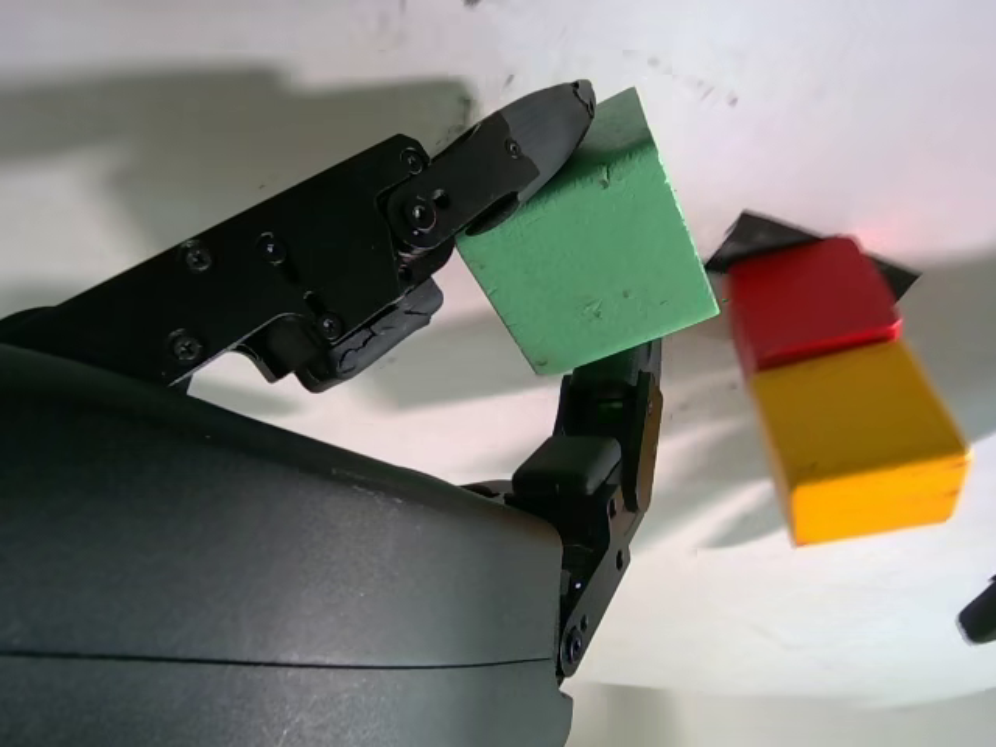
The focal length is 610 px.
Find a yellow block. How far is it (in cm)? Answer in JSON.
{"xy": [866, 447], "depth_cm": 17.8}
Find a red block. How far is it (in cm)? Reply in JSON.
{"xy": [811, 299], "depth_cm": 21.0}
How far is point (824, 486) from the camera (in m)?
0.18
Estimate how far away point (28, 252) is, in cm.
23.1
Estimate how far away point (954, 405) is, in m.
0.30
